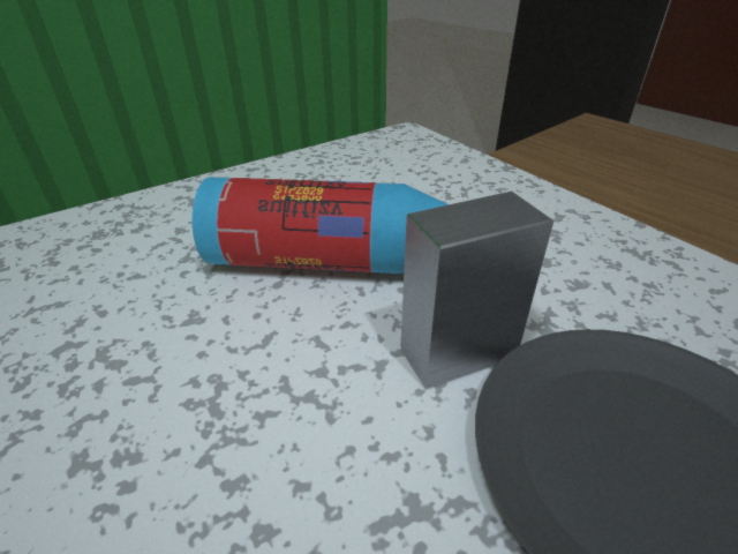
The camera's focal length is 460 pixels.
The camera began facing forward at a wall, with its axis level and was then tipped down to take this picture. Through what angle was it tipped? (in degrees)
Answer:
38
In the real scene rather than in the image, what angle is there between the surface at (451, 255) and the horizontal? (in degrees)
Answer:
90
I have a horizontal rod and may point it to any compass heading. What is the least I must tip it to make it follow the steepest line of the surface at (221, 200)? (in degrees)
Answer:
32
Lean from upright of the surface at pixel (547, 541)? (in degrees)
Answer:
69
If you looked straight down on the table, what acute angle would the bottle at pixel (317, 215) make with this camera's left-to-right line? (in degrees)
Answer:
6
